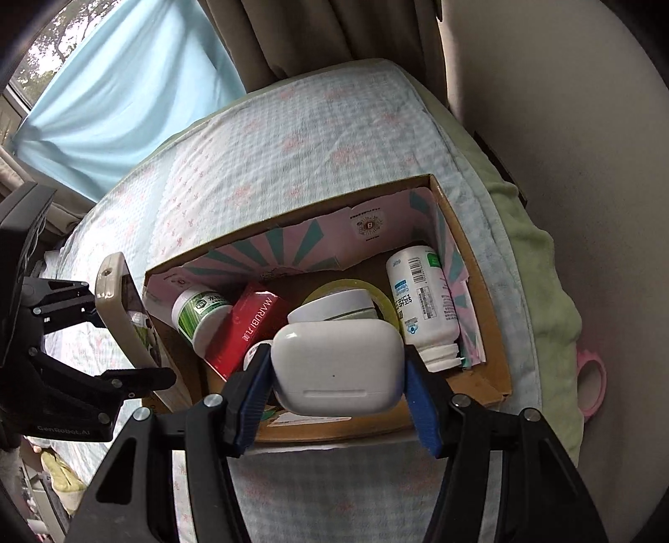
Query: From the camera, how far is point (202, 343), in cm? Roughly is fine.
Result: 24
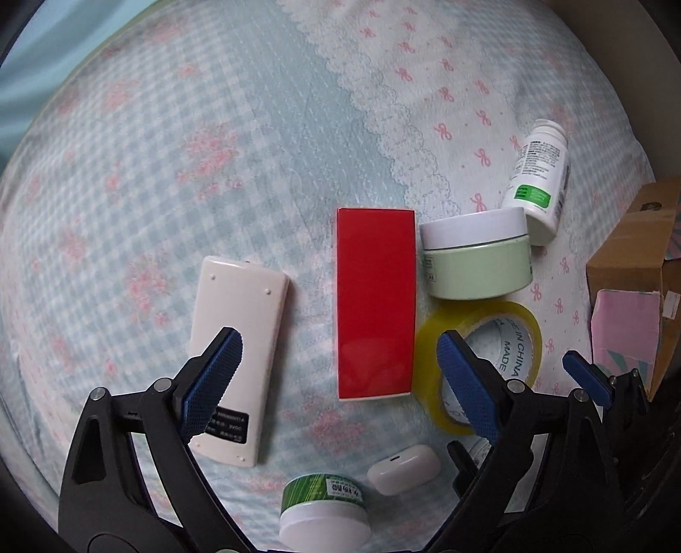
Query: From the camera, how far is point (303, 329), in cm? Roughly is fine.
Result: 17
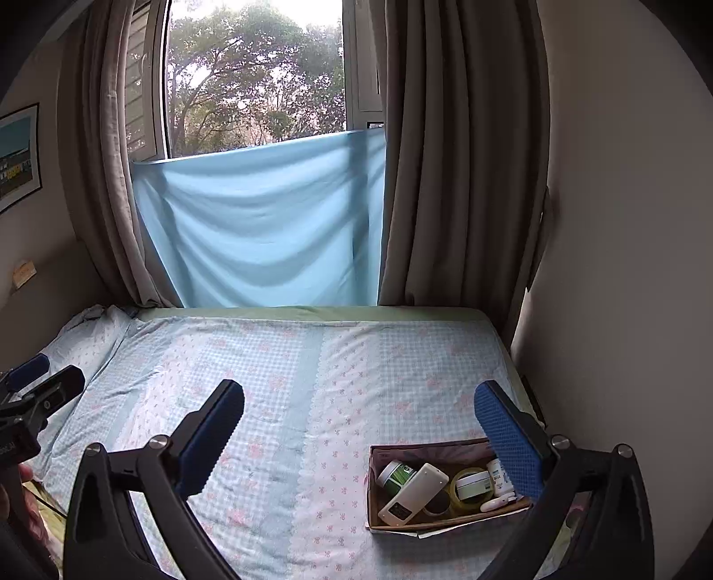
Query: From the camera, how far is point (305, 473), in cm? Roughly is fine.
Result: 52
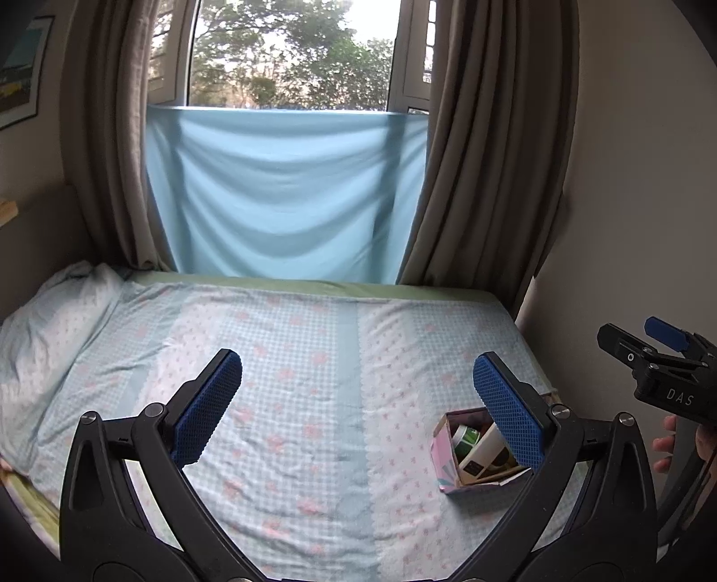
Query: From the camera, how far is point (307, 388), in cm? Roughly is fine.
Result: 64
